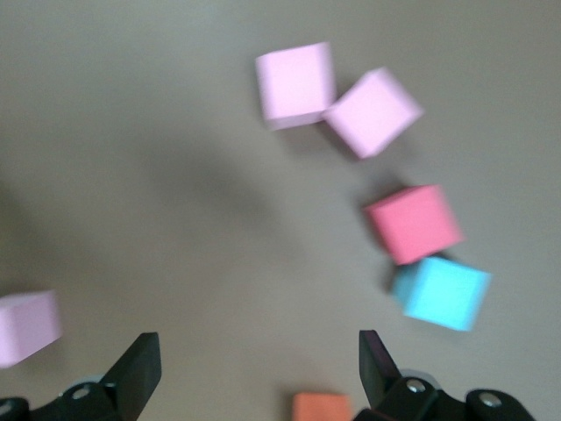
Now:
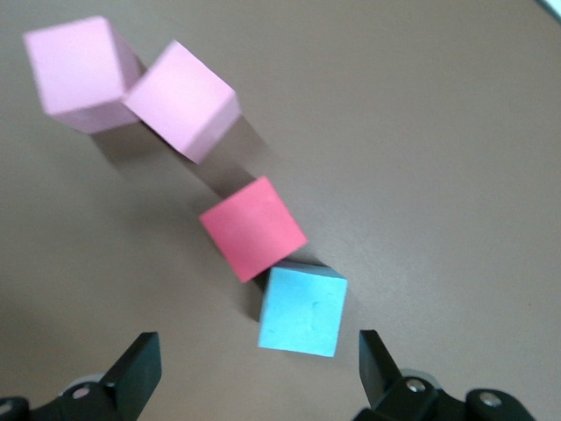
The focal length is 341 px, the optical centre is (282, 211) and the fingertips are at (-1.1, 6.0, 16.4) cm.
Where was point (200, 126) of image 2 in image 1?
[383, 138]
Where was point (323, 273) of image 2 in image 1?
[470, 265]
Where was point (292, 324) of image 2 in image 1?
[435, 302]
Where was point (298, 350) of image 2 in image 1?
[437, 322]
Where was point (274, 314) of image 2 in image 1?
[421, 293]
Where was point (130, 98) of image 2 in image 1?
[330, 112]
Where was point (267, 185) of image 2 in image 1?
[439, 191]
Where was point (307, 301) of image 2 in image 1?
[451, 286]
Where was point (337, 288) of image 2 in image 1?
[481, 279]
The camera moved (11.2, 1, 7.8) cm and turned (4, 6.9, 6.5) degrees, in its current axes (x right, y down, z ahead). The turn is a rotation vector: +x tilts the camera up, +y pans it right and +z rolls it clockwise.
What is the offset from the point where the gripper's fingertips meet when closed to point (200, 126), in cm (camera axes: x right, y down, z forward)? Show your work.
In image 1: (383, 138)
Lens distortion: small
With the camera's turn undone = (383, 138) rotated by (-4, -6.9, -6.5) degrees = (332, 156)
Shift in x = 332 - 200 = 132 px
Pixels from centre = 332 - 282 = 50 px
Depth = (focal length * move right - pixels from centre * move ahead) / shift = (341 * 11.2 - 50 * 7.8) / 132 = (3819.2 - 390) / 132 = 3429.2 / 132 = 26.0 cm
Right of the camera = (x - centre x) * depth / focal length = (200 - 282) * 26.0 / 341 = -6.3 cm
Down from the camera = (y - centre y) * depth / focal length = (126 - 211) * 26.0 / 341 = -6.5 cm
From the fingertips = (right, down, depth) - fingertips = (-6.3, -6.5, 26.0) - (-1.1, 6.0, 16.4) = (-5.2, -12.5, 9.6) cm
Between the fingers? no
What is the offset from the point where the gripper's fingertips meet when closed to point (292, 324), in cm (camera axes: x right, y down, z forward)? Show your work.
In image 1: (435, 302)
Lens distortion: small
With the camera's turn undone = (435, 302) rotated by (-4, -6.9, -6.5) degrees = (401, 308)
Shift in x = 401 - 292 = 109 px
Pixels from centre = 401 - 282 = 119 px
Depth = (focal length * move right - pixels from centre * move ahead) / shift = (341 * 11.2 - 119 * 7.8) / 109 = (3819.2 - 928.2) / 109 = 2891 / 109 = 26.5 cm
Right of the camera = (x - centre x) * depth / focal length = (292 - 282) * 26.5 / 341 = 0.8 cm
Down from the camera = (y - centre y) * depth / focal length = (324 - 211) * 26.5 / 341 = 8.8 cm
From the fingertips = (right, down, depth) - fingertips = (0.8, 8.8, 26.5) - (-1.1, 6.0, 16.4) = (1.9, 2.8, 10.1) cm
Between the fingers? no
